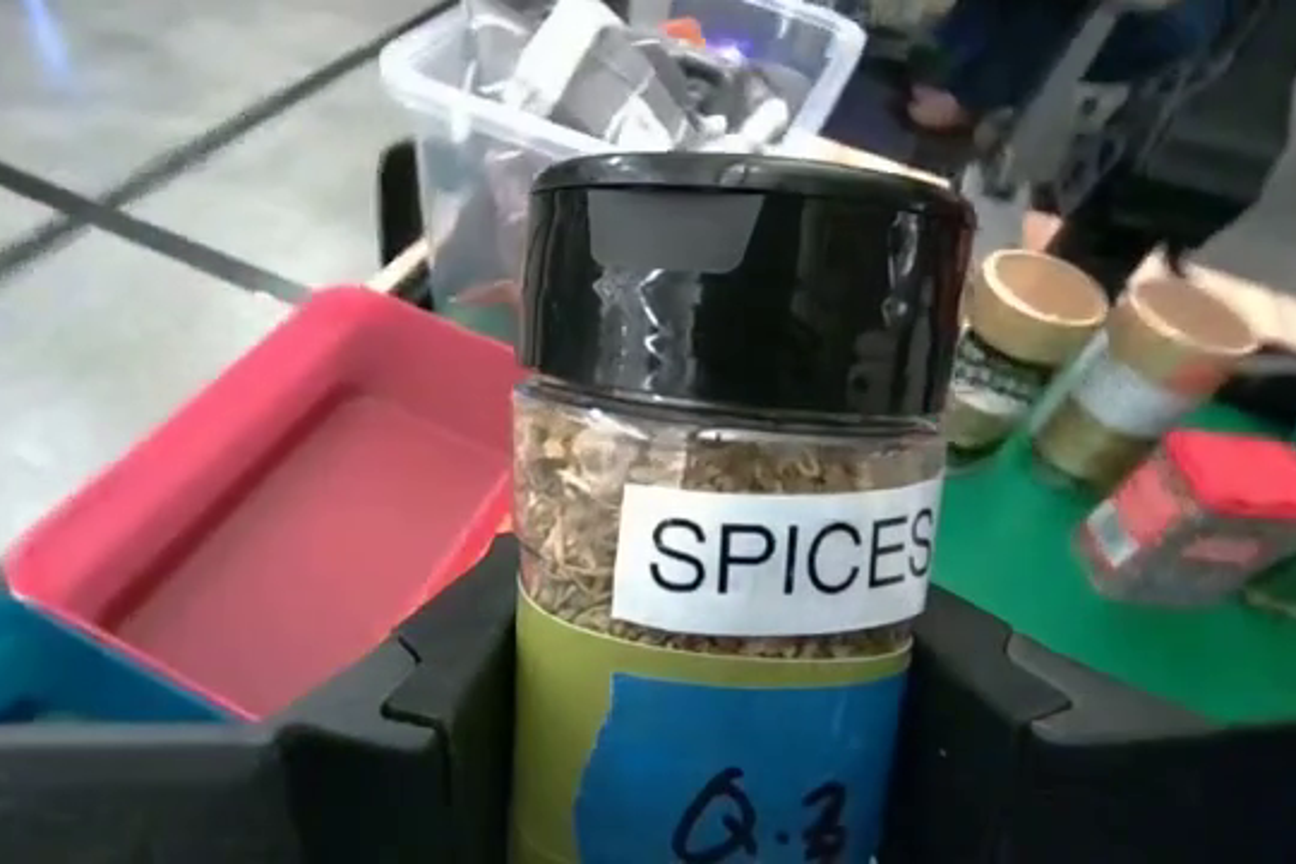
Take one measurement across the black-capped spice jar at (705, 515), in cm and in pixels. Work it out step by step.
Actual size ≈ 4.1 cm
Edge pixels: (517, 500), (935, 534)
Apparent size = √((935 - 517)² + (534 - 500)²) = 419 px
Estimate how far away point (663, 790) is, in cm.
6.9
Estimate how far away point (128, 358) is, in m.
1.52
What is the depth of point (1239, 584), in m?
0.37
